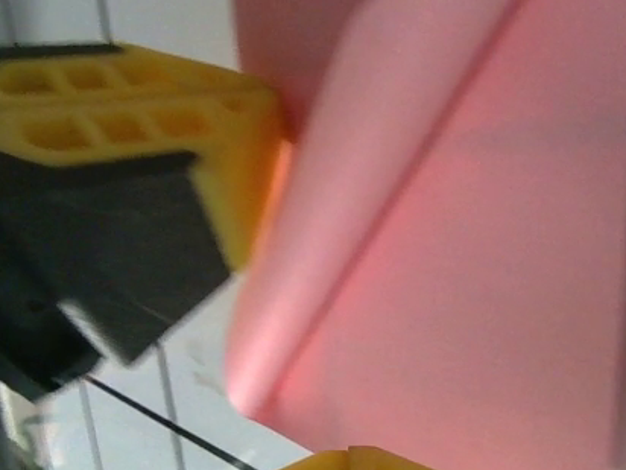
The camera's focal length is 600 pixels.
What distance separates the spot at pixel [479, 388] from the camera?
0.119 m
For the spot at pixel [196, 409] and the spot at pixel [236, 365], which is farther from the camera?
the spot at pixel [196, 409]
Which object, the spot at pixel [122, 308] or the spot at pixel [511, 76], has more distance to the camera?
the spot at pixel [122, 308]
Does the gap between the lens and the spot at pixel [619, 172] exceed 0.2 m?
no
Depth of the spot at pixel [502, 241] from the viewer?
0.109 m
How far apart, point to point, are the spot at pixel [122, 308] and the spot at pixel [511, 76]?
0.086 m
